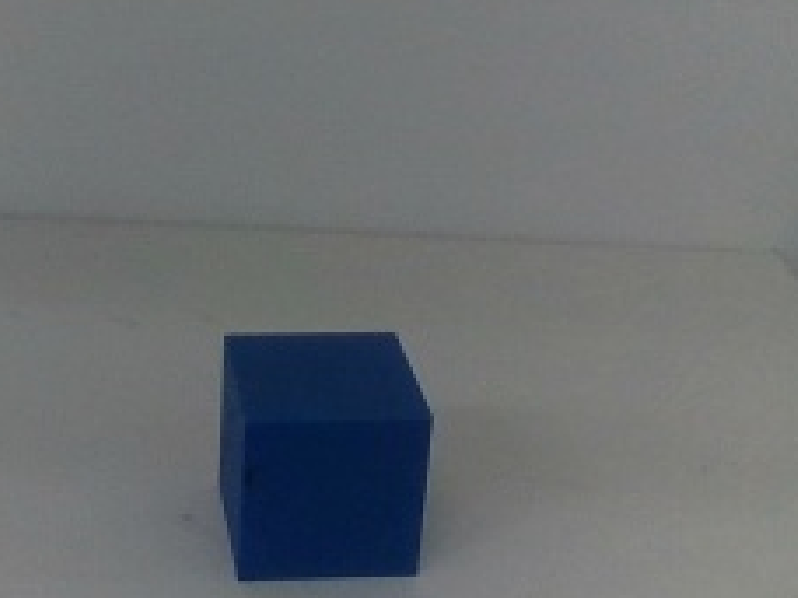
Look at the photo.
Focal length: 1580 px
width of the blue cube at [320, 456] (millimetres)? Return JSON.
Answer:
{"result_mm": 55}
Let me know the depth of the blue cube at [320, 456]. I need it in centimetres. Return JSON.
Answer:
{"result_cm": 41.5}
